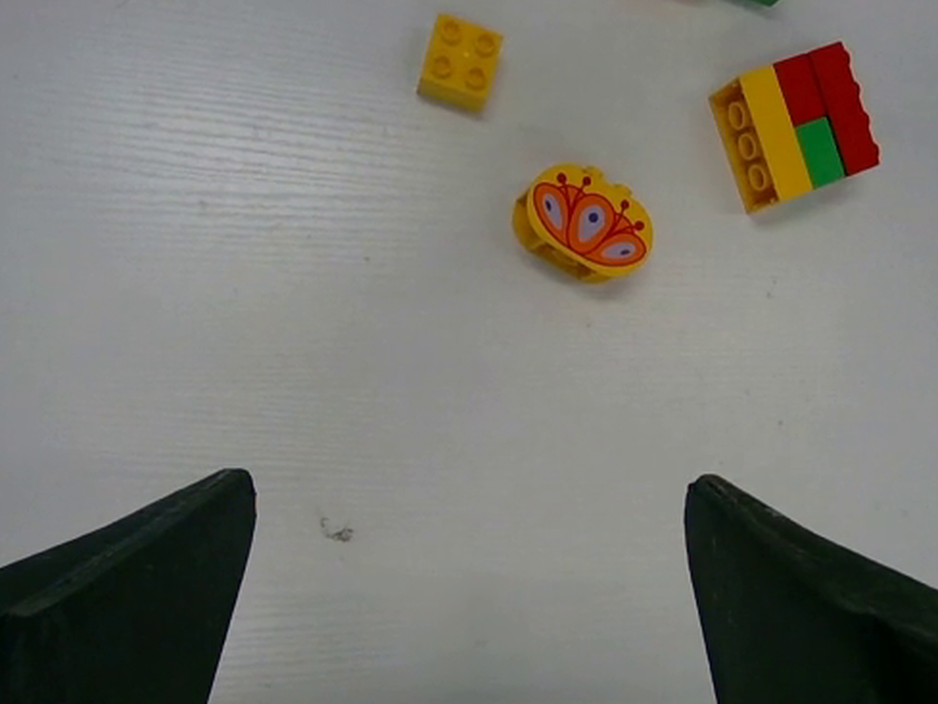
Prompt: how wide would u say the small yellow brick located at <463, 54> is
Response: ~0.031 meters

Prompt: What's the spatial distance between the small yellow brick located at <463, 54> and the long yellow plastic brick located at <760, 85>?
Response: ~0.142 meters

